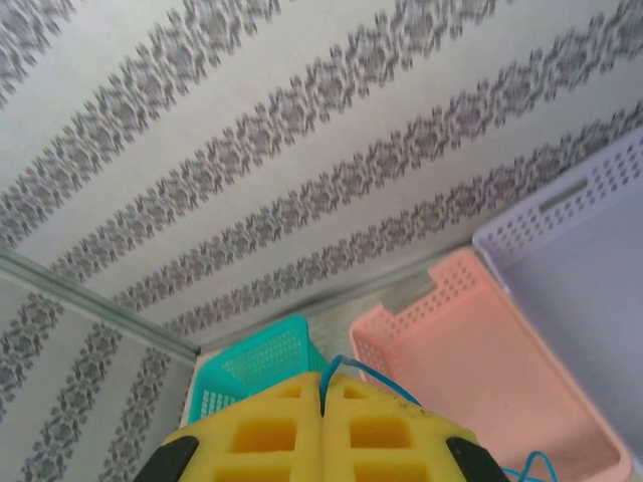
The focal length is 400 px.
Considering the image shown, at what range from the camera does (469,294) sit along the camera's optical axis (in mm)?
578

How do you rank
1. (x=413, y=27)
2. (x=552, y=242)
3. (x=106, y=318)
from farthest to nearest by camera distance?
1. (x=106, y=318)
2. (x=552, y=242)
3. (x=413, y=27)

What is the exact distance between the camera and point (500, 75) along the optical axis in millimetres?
455

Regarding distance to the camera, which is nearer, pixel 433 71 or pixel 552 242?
pixel 433 71

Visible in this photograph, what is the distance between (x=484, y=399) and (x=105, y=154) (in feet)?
2.016

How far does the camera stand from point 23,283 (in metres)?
0.762

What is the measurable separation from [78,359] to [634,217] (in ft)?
3.206

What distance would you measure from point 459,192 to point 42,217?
0.693m

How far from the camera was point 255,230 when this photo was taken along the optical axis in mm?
674

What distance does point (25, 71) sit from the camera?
48.2 centimetres

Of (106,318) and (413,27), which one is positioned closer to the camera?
(413,27)

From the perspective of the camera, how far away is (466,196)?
0.592 metres

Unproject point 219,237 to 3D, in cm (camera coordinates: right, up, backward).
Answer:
(-17.9, 1.4, -69.2)

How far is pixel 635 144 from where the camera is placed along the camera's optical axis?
47.7cm

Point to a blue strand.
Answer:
[380, 377]

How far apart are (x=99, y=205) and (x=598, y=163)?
2.396ft

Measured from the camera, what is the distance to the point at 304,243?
69.2 centimetres

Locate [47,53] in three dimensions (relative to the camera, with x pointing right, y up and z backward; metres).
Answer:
(-0.325, 0.227, -0.463)
